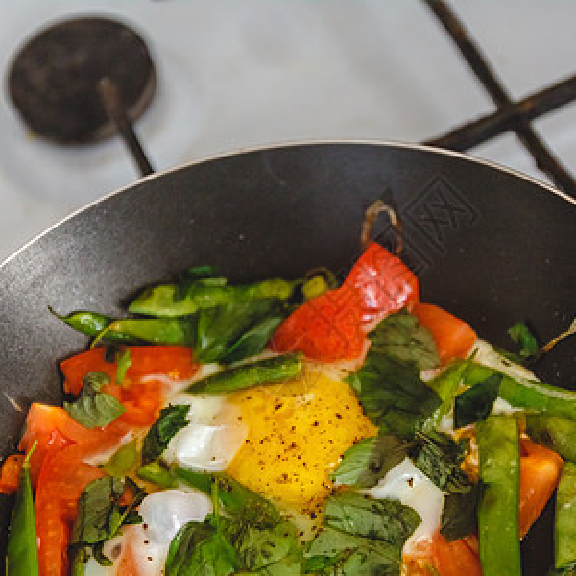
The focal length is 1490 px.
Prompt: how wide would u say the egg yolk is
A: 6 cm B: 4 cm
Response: B

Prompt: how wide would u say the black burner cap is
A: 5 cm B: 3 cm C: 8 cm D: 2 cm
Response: A

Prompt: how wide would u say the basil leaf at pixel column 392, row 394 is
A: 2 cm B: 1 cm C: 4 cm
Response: A

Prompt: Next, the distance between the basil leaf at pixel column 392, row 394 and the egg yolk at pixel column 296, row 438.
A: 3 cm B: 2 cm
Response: A

